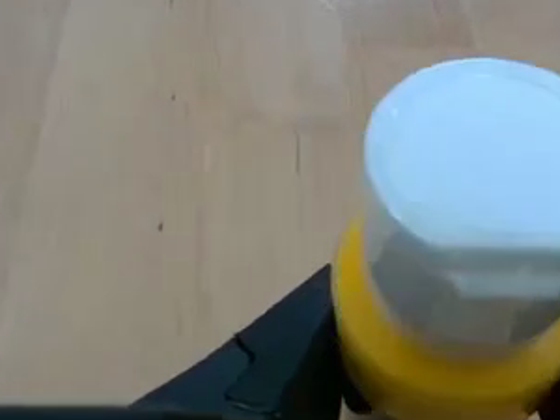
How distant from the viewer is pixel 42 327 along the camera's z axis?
6.07 inches

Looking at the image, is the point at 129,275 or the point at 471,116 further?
the point at 129,275

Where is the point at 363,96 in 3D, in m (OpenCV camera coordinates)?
(0.027, -0.037, 0.195)

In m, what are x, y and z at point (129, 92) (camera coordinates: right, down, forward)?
(-0.046, -0.037, 0.196)

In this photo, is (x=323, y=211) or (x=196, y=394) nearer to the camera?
(x=196, y=394)

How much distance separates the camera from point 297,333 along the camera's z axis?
0.08 meters

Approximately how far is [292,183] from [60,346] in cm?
7.1

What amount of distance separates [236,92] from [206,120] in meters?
0.01

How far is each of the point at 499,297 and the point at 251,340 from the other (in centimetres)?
3.3

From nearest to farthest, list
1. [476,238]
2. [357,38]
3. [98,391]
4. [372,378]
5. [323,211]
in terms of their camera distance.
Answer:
[476,238], [372,378], [98,391], [323,211], [357,38]

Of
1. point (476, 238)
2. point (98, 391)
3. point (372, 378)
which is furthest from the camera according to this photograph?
point (98, 391)

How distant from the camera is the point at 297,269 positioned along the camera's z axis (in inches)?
6.33

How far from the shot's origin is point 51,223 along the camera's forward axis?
0.560 feet

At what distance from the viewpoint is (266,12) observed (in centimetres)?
21.8

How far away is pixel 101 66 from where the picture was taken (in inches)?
8.01

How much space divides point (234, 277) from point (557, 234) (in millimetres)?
116

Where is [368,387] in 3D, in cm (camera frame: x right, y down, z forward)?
(1.2, 2.3, 7.9)

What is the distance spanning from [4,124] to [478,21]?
0.16 m

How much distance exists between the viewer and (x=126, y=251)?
0.17 meters

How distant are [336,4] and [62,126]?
0.340ft

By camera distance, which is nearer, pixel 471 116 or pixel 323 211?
pixel 471 116

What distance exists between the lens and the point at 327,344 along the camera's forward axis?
0.08m

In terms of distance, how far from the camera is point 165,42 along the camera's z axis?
0.688 feet
